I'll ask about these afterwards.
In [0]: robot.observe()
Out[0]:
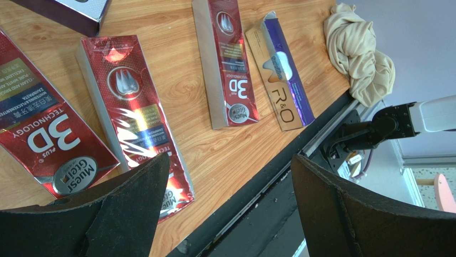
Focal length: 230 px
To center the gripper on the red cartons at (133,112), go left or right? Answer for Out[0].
left
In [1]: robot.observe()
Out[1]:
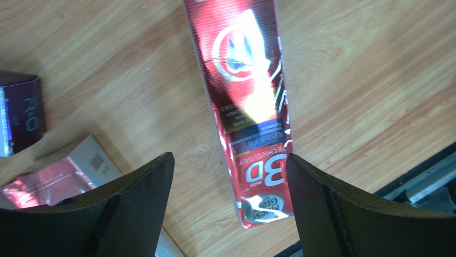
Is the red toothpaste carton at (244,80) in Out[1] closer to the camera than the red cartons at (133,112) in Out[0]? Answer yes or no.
Yes.
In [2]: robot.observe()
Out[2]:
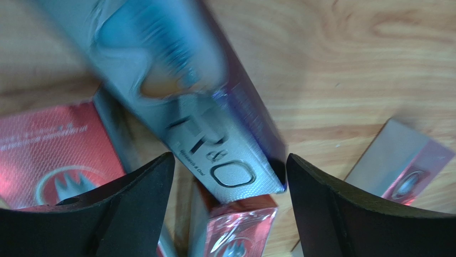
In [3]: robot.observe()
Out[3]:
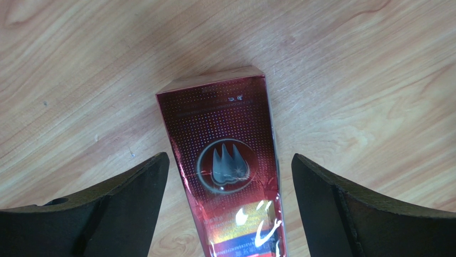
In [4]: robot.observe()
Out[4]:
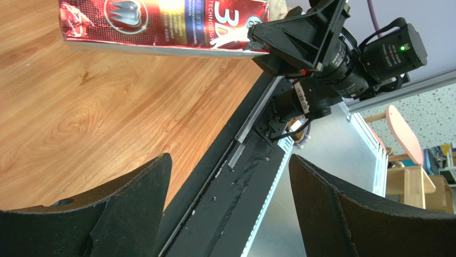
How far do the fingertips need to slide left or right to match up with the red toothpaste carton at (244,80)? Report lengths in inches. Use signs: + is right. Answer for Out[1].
0.3
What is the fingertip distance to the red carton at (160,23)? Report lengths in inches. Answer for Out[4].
5.9
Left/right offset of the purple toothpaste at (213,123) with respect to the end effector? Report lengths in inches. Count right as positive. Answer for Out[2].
-0.3
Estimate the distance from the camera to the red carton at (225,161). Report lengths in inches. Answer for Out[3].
5.1
